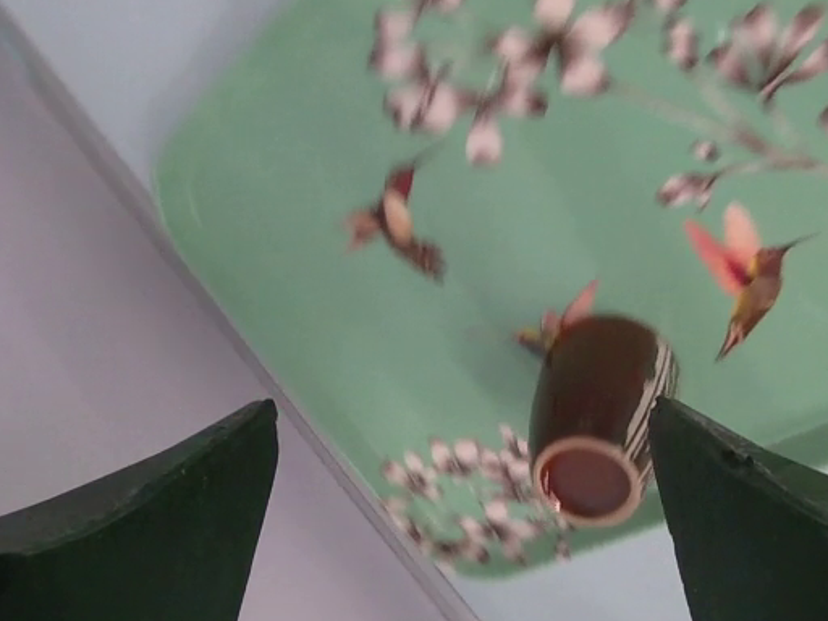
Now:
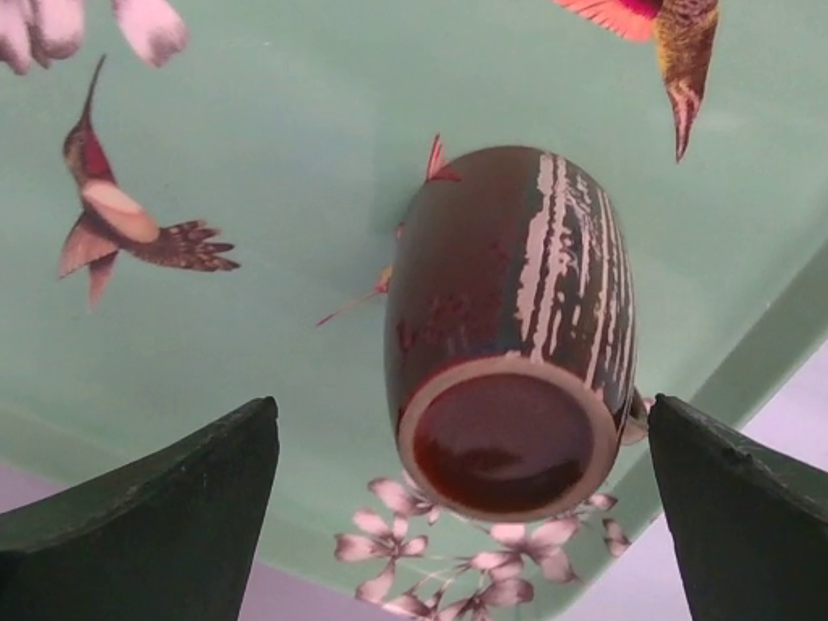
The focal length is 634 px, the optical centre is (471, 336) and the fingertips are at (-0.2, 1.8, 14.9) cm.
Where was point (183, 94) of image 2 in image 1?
[475, 186]
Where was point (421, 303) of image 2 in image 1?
[569, 391]
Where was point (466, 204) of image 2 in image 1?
[609, 349]
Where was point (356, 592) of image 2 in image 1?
[381, 499]
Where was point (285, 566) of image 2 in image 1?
[347, 456]
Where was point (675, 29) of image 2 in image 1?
[748, 299]
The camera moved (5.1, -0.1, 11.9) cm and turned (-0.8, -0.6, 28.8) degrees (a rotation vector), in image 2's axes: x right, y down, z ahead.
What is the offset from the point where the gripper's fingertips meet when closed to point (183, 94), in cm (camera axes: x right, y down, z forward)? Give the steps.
Same point in image 1: (475, 186)
Lens distortion: small
Corrected for the turn = (475, 186) rotated by (0.8, 0.6, -28.8) degrees = (406, 192)
Shift in x = 406 - 183 = 223 px
Pixels from centre = 406 - 471 = -65 px
Depth = (focal length · move right - pixels from centre · move ahead) / shift = (634 · 5.1 - (-65) · 11.9) / 223 = (3233.4 - (-773.5)) / 223 = 4006.9 / 223 = 18.0 cm
Right of the camera = (x - centre x) · depth / focal length = (183 - 471) · 18.0 / 634 = -8.2 cm
Down from the camera = (y - centre y) · depth / focal length = (94 - 336) · 18.0 / 634 = -6.9 cm
Offset = (right, down, depth) - fingertips = (-8.2, -6.9, 18.0) - (-0.2, 1.8, 14.9) = (-8.0, -8.7, 3.1) cm
Between the fingers? no
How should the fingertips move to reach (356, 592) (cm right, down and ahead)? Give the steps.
Same point in image 1: (381, 499)
Lens distortion: small
Corrected for the turn = (381, 499) rotated by (0.8, 0.6, -28.8) degrees = (475, 511)
Shift in x = 475 - 356 = 119 px
Pixels from centre = 475 - 471 = 4 px
Depth = (focal length · move right - pixels from centre · move ahead) / shift = (634 · 5.1 - 4 · 11.9) / 119 = (3233.4 - 47.6) / 119 = 3185.8 / 119 = 26.8 cm
Right of the camera = (x - centre x) · depth / focal length = (356 - 471) · 26.8 / 634 = -4.9 cm
Down from the camera = (y - centre y) · depth / focal length = (592 - 336) · 26.8 / 634 = 10.8 cm
Offset = (right, down, depth) - fingertips = (-4.9, 10.8, 26.8) - (-0.2, 1.8, 14.9) = (-4.7, 9.0, 11.9) cm
Between the fingers? no
